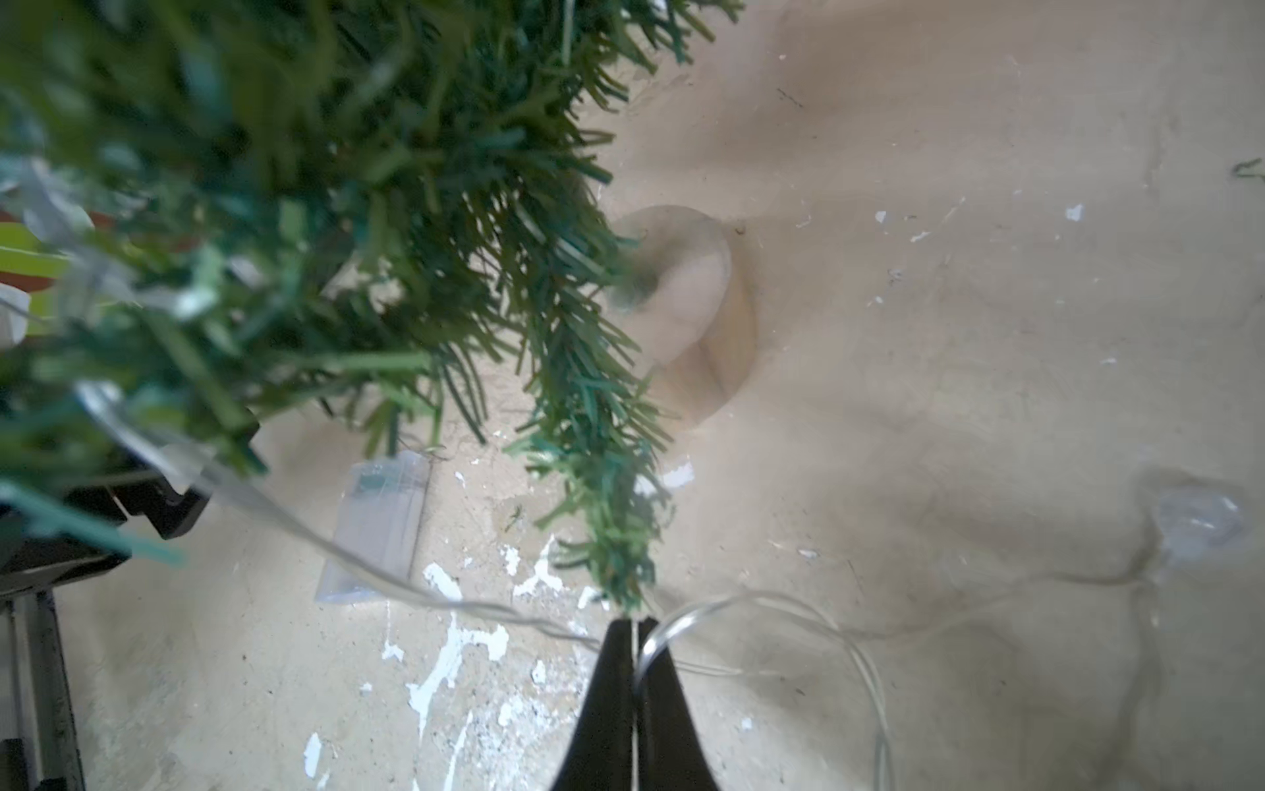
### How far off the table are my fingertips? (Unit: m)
0.093 m

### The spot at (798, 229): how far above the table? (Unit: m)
0.000 m

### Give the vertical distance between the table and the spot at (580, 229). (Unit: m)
0.128 m

